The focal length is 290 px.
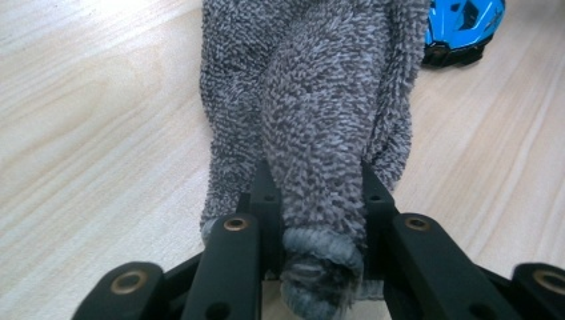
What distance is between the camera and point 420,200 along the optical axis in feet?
0.423

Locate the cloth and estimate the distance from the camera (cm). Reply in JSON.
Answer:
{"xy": [313, 100], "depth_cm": 8.1}

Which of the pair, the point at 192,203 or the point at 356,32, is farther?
the point at 192,203

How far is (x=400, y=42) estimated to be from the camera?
0.281 feet

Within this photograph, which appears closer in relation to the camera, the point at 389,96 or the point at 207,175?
the point at 389,96

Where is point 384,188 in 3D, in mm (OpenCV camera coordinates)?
(28, 8, 79)

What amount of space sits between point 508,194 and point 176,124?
0.517ft

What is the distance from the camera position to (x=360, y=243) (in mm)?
72

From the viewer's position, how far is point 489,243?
0.410 ft

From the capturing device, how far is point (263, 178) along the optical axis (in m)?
0.086

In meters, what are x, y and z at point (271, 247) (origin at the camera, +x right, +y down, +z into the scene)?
(-0.003, 0.023, 0.077)

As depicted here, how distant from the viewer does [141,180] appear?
11.6 cm

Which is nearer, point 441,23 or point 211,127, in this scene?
point 211,127

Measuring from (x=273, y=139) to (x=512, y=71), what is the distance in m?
0.170

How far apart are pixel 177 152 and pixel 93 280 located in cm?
5.5

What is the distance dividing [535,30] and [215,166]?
0.226m

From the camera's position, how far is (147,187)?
11.5cm

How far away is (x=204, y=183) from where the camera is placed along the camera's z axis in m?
0.117
